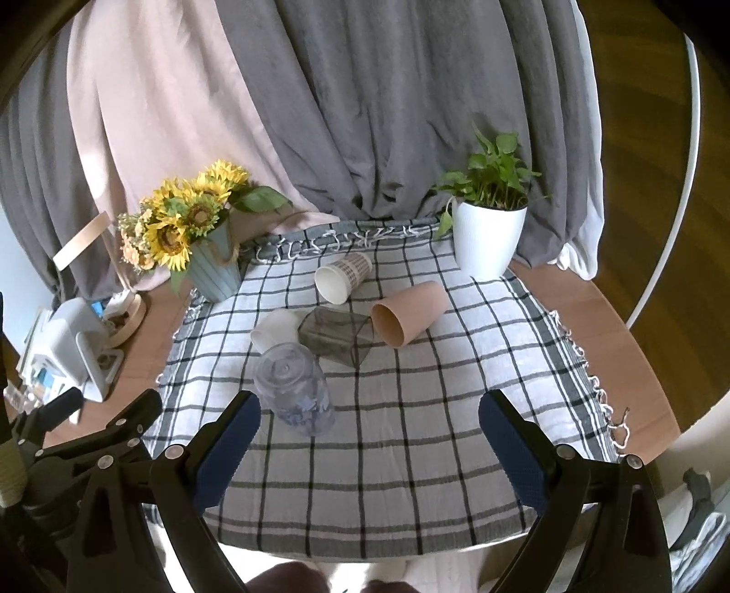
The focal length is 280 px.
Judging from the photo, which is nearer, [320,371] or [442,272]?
[320,371]

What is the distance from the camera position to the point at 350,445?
0.313m

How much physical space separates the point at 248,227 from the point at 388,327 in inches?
16.45

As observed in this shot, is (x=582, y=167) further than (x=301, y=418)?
Yes

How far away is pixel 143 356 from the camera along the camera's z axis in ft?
1.487

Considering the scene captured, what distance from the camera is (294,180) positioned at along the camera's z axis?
60.0cm

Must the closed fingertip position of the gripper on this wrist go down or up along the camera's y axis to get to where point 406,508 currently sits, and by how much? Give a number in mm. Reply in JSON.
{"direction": "down", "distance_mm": 175}

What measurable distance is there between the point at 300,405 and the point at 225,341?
0.281 m

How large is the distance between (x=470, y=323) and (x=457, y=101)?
419mm

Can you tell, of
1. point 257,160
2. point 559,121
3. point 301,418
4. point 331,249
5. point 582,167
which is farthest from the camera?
point 331,249

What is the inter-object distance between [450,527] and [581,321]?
0.408 m

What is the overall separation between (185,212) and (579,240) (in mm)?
760

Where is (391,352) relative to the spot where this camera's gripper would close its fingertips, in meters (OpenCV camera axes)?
(0.031, 0.021, 0.280)

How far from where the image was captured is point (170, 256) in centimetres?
37.6

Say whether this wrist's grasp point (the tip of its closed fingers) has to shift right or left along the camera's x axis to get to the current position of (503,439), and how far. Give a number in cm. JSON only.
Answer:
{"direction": "right", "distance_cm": 4.6}

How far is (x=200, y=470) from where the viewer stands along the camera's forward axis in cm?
6.1

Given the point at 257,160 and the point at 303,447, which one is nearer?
the point at 303,447

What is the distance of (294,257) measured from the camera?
61.9 centimetres

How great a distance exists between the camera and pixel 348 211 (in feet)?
1.993

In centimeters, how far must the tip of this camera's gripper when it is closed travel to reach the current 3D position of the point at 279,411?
15.9

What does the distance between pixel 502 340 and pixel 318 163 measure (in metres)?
0.473

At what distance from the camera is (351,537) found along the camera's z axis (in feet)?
0.755

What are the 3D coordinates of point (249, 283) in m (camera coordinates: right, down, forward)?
(-0.262, -0.067, 0.575)

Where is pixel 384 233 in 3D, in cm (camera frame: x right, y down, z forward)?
(3.6, -18.0, 61.9)

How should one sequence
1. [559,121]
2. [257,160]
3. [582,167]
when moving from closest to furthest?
[559,121]
[582,167]
[257,160]

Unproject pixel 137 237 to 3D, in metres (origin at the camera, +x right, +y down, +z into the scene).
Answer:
(-0.384, -0.126, 0.335)

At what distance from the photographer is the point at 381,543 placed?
22.4 cm
